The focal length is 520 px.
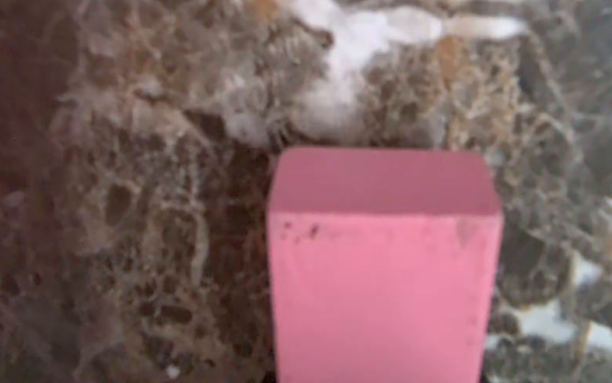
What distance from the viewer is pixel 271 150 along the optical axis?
0.087 meters

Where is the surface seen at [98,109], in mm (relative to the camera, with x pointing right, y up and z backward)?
(-33, 13, -89)

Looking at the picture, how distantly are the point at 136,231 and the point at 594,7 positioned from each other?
0.273 feet

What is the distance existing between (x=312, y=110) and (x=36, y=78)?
4.5cm

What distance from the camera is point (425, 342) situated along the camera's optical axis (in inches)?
2.81

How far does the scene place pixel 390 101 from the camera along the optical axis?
0.080m

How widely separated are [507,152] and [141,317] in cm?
7.4

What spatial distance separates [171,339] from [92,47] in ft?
0.177

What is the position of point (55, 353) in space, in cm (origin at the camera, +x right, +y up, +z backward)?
(-4.8, -2.8, -11.6)

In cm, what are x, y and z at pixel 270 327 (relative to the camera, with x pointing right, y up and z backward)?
(-0.6, -2.3, -10.4)

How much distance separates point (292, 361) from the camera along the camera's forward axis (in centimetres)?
7.6

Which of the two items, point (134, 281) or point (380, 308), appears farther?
point (134, 281)

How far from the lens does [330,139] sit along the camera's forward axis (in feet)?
0.278

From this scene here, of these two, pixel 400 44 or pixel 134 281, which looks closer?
pixel 400 44

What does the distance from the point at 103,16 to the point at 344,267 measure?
52mm

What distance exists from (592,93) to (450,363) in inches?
1.67

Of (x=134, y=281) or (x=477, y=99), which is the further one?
(x=134, y=281)

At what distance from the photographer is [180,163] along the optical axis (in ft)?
0.300

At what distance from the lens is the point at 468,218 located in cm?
6.0

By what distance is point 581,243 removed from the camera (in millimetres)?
85

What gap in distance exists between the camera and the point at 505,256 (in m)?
0.089
